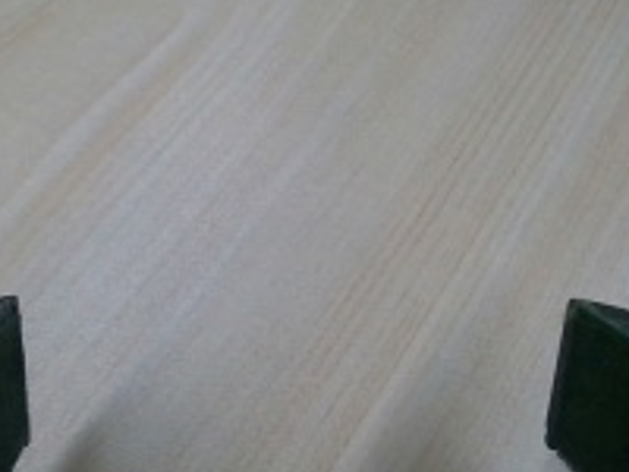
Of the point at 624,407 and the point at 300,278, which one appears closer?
the point at 624,407

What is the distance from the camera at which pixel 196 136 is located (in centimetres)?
14.7

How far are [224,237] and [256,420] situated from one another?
0.123 feet

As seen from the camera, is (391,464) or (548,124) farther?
(548,124)

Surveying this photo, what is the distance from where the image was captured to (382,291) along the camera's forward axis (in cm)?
13.4

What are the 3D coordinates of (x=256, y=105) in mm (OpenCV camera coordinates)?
(-13, -29, 154)

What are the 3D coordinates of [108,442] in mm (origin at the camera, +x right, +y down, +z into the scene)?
(-35, 35, 111)

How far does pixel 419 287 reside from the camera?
0.445ft

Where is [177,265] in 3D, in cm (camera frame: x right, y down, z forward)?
(-2.7, 0.6, 13.0)

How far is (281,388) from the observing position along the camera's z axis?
121 mm

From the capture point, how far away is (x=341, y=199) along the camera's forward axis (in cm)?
14.4

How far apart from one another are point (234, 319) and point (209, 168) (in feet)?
0.114

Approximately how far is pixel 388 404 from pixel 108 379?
50 millimetres

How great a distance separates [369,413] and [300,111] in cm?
6.9

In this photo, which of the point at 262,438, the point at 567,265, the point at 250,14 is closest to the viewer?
the point at 262,438

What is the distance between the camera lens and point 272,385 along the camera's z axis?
4.75 inches

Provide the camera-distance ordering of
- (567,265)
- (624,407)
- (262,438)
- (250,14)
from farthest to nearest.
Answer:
1. (250,14)
2. (567,265)
3. (262,438)
4. (624,407)

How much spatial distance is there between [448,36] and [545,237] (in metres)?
0.057

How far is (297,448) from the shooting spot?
0.115m

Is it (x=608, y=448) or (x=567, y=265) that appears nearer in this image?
(x=608, y=448)

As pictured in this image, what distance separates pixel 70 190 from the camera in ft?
0.444

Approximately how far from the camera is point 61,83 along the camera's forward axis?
0.149 m
